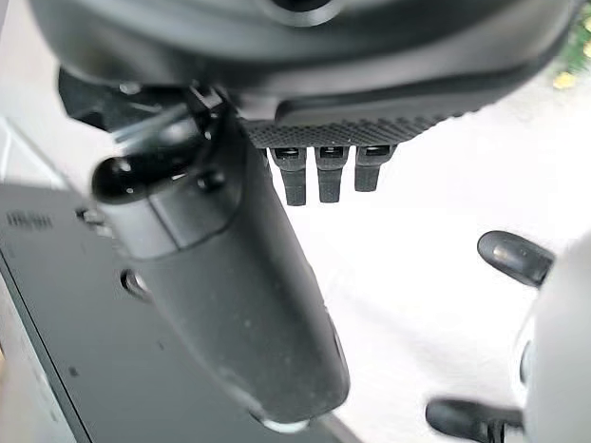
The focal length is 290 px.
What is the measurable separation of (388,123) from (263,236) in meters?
0.040

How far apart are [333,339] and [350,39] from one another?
0.082 meters

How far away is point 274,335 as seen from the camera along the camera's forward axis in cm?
7.2

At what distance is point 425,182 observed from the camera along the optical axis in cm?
57.9

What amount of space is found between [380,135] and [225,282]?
5.9 centimetres

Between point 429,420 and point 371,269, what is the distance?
11.80 inches

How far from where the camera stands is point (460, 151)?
1.812 feet

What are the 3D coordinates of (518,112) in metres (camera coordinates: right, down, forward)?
(0.390, -0.190, 0.509)

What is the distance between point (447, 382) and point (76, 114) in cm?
64.4

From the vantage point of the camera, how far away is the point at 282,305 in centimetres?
7.1

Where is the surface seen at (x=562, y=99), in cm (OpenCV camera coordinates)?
(44.1, -20.2, 47.7)

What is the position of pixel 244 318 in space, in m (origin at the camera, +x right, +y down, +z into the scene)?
(-0.012, 0.024, 0.067)

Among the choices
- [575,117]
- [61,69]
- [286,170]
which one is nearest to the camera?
[61,69]

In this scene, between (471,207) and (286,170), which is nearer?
(286,170)

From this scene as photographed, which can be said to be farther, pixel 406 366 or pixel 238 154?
pixel 406 366

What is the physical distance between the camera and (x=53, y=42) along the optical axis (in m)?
0.045

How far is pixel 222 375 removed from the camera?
0.072 meters

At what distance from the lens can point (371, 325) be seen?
599 mm

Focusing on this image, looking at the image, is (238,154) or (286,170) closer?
(238,154)

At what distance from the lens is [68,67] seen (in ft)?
0.160

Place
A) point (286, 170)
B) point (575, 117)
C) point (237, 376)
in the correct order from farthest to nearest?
point (575, 117) > point (286, 170) > point (237, 376)

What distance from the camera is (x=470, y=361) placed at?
500mm

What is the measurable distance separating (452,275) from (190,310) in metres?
0.576
